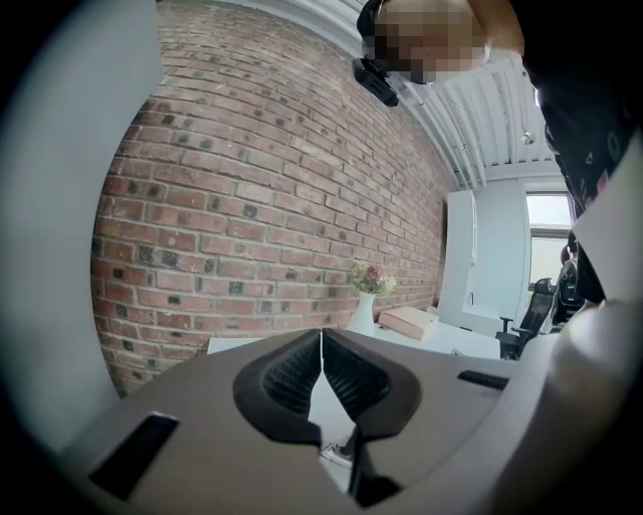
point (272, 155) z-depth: 45.9 cm
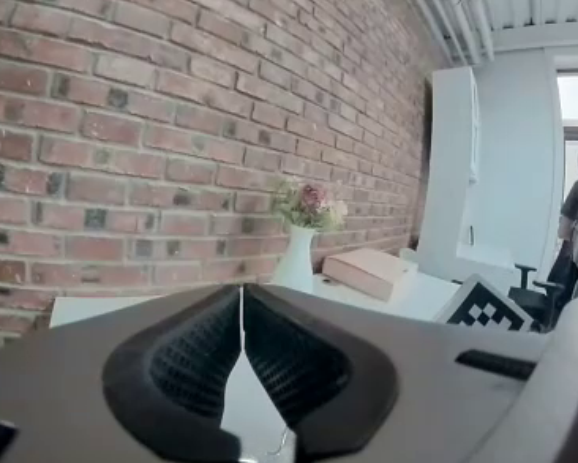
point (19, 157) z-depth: 24.2 cm
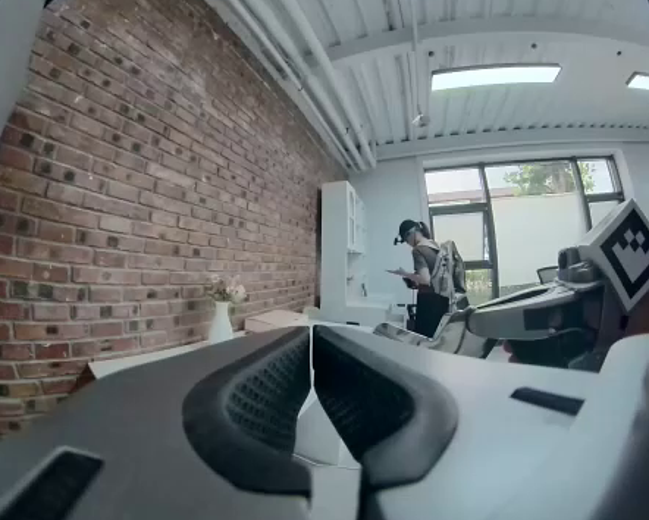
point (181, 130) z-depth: 77.6 cm
